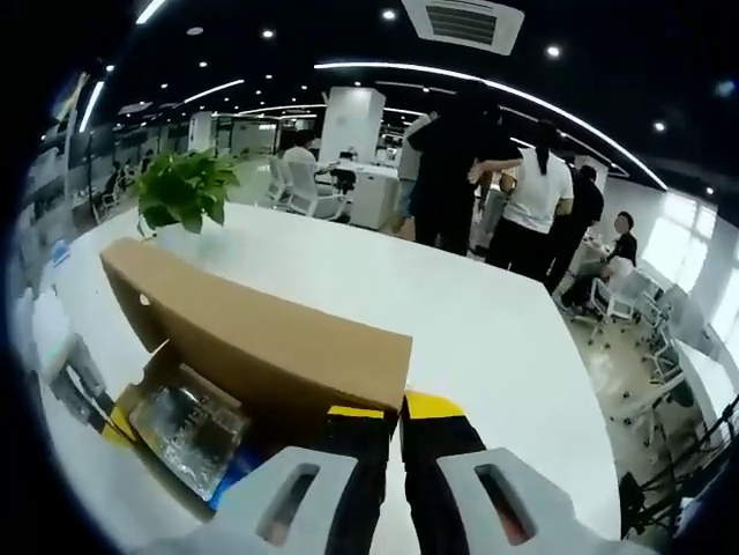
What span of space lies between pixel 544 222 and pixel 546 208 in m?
0.102

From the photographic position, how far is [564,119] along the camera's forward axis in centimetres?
283.6

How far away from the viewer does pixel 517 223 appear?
1482 millimetres

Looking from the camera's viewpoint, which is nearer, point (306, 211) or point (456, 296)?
point (456, 296)

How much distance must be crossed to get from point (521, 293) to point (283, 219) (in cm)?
94.0

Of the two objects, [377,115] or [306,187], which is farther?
[377,115]

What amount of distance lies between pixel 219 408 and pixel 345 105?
5.792 meters

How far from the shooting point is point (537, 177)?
129.7 centimetres

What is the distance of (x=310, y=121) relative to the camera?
4831mm

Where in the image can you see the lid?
(266, 347)

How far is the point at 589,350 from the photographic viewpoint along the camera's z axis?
5.719ft

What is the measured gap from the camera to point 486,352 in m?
0.462

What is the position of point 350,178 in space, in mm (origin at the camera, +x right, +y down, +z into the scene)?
(-495, -1395, 3063)

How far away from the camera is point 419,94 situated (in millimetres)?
4113

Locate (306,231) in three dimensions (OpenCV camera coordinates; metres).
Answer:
(-0.288, -0.179, 0.827)

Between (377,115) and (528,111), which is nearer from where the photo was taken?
(528,111)

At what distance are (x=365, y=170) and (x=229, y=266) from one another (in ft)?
9.118

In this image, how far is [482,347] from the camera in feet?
1.555

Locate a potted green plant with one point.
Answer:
(185, 191)
